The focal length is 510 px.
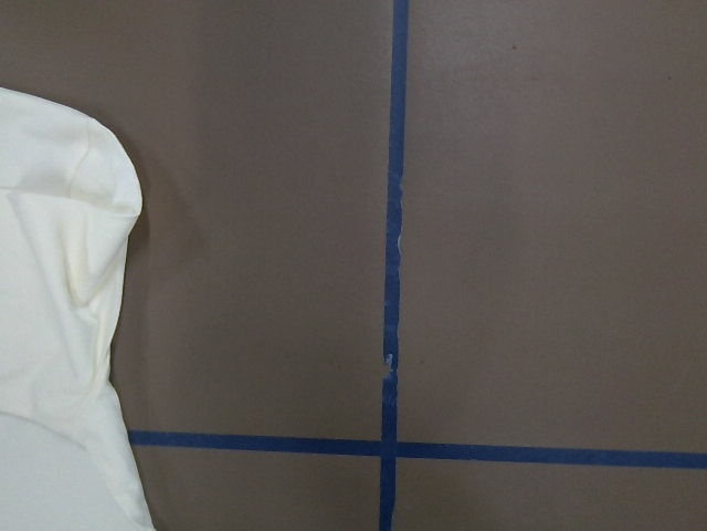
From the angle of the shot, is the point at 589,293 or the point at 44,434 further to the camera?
the point at 44,434

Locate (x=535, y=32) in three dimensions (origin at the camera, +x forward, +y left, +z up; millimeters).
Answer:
(331, -117, 150)

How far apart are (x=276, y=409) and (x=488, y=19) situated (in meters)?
0.291

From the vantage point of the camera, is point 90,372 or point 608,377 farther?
point 90,372

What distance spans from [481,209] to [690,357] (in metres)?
0.158

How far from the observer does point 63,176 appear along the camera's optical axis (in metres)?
0.357

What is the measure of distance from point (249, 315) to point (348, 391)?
8.2 centimetres

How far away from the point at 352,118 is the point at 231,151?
0.085 meters

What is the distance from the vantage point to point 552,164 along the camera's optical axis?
1.072 ft

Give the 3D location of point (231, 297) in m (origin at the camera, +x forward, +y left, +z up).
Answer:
(0.342, 0.083, -0.022)

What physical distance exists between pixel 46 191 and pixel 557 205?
34.7 centimetres

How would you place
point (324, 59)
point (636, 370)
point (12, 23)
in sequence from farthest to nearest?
point (12, 23) → point (324, 59) → point (636, 370)

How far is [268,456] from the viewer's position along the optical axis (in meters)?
0.334

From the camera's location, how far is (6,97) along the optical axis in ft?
1.186

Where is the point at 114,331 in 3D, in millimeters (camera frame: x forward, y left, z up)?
(343, 162, -45)

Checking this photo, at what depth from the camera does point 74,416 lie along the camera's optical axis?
34.2 centimetres

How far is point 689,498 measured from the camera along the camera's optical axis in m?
0.312

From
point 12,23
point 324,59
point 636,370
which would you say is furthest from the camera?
point 12,23

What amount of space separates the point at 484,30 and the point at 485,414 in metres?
0.248

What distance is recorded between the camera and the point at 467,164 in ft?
1.088

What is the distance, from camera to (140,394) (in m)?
0.344

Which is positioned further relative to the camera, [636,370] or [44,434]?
[44,434]

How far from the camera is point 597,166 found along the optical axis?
32.4 cm
